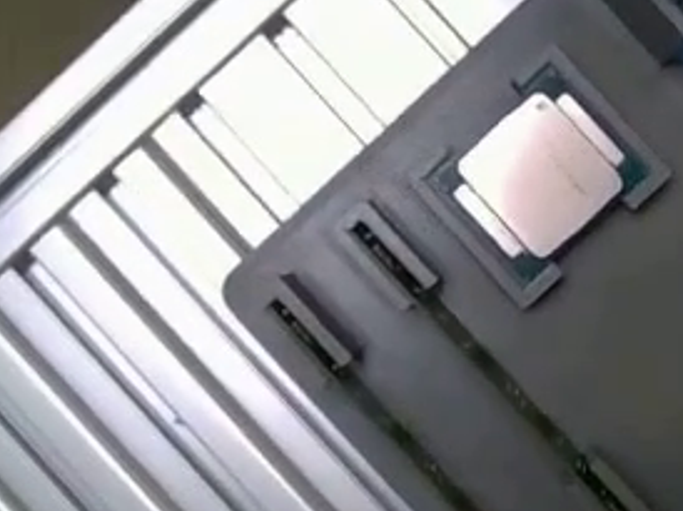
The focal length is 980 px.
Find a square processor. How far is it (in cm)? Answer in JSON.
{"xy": [542, 168], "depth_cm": 31.2}
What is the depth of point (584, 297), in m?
0.326
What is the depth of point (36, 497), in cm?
34.2
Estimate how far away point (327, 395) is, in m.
0.331
